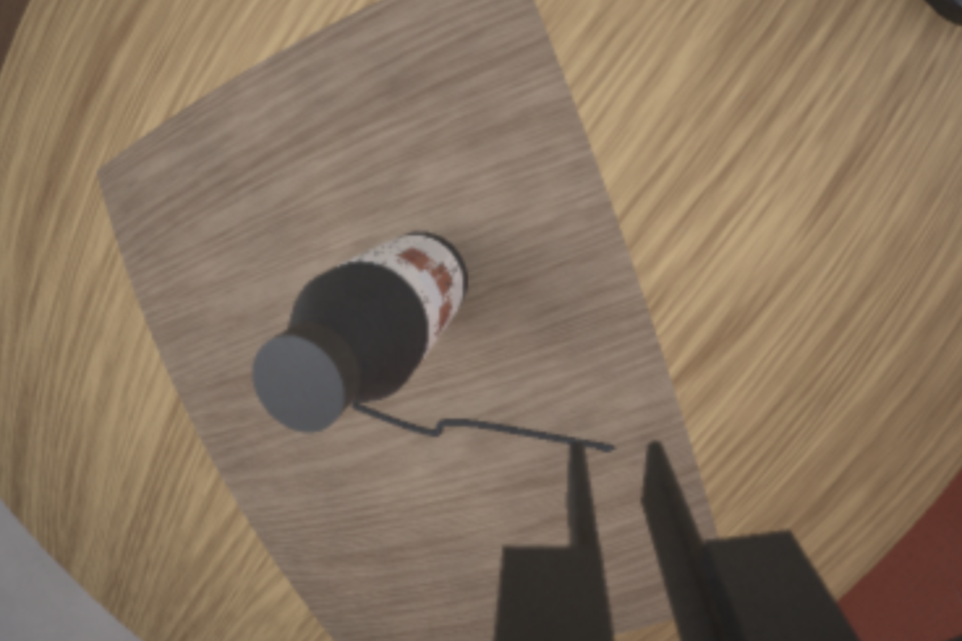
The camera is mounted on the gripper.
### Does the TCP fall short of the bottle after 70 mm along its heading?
No

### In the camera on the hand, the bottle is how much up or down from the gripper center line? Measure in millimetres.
Offset is 15 mm up.

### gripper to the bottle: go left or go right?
Hmm, left.

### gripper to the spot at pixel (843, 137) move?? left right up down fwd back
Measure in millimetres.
153 mm right, 85 mm up and 172 mm forward from the fingertips.

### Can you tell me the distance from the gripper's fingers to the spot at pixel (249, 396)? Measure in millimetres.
Something like 283 mm.

